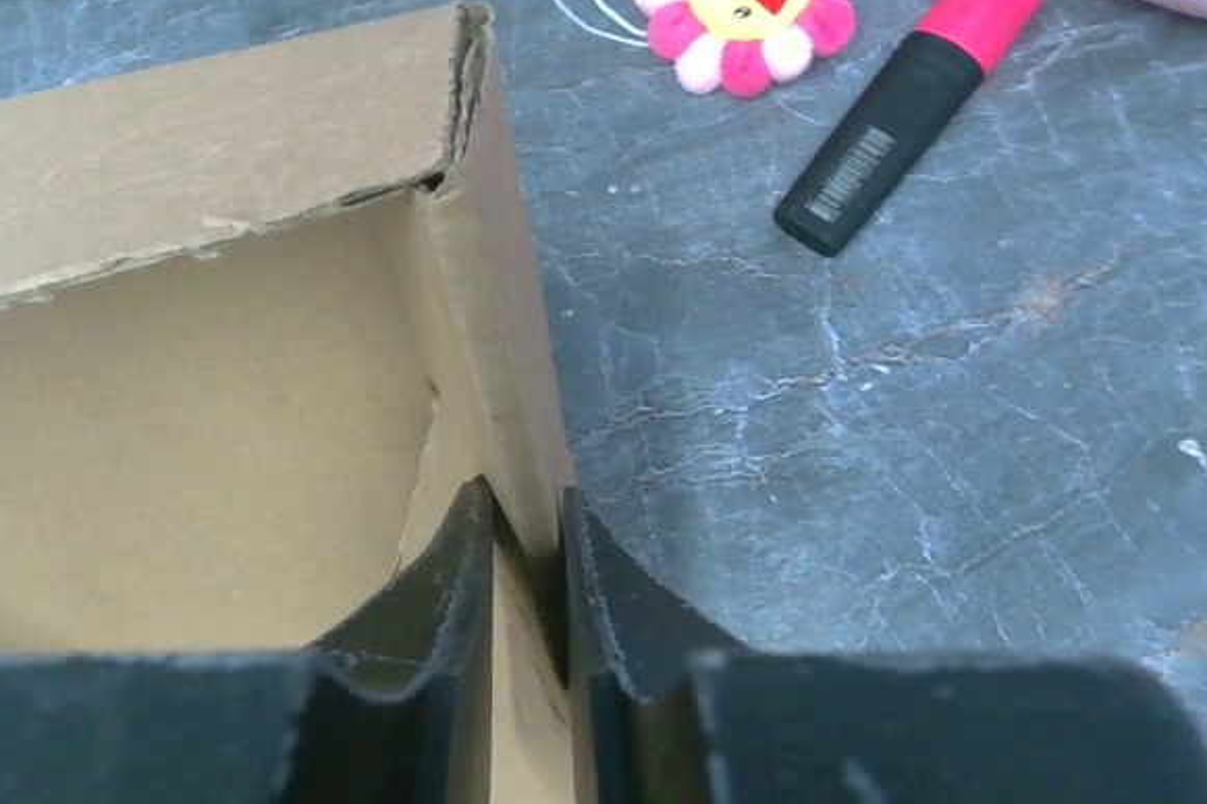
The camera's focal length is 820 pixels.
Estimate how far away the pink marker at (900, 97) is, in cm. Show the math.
Physical size ≈ 2.5 cm
Endpoints: (876, 77), (940, 130)
Size in the image = √((940 - 876)² + (130 - 77)²) = 83 px
Depth = focal length · physical size / size in the image = 820 · 2.5 / 83 = 24.7 cm
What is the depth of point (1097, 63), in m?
0.252
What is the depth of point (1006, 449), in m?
0.232
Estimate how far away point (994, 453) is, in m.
0.232
